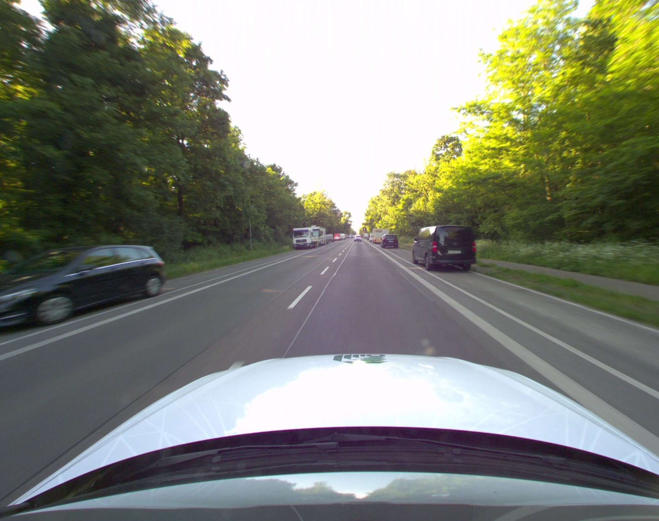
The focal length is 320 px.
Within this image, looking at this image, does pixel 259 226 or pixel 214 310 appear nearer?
pixel 214 310

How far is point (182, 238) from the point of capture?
82.7 ft

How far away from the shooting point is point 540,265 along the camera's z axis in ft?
47.2

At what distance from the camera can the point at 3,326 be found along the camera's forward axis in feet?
23.2

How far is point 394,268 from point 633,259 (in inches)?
333

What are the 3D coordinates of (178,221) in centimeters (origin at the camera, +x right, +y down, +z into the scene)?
(-1020, -268, 2236)

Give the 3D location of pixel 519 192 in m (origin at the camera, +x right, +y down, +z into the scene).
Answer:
(11.77, -4.13, 18.39)

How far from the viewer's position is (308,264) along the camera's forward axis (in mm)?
17444

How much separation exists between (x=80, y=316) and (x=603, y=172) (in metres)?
18.0

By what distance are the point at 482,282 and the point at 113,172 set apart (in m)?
16.6

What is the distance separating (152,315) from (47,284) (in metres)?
2.04

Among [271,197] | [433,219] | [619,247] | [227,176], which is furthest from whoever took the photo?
[271,197]

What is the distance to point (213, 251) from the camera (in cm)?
3050

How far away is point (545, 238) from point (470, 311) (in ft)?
49.4

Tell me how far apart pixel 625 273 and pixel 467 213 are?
21.6m

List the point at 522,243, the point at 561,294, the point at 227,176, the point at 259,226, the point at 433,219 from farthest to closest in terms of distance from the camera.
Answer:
the point at 259,226, the point at 433,219, the point at 227,176, the point at 522,243, the point at 561,294

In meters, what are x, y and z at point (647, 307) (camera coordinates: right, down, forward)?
(6.75, 0.98, 6.29)

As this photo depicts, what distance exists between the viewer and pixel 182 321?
6383 mm

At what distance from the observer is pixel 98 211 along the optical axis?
16190mm

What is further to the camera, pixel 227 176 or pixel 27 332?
pixel 227 176

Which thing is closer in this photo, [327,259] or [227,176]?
[327,259]

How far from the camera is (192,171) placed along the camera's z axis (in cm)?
2384

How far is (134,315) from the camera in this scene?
723cm
